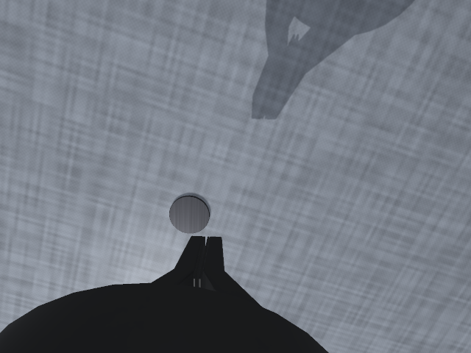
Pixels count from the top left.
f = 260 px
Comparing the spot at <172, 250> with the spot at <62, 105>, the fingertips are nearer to the spot at <172, 250>.
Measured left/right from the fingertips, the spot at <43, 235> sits 11 cm left.
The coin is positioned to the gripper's left.
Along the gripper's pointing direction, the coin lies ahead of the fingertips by 5 cm.
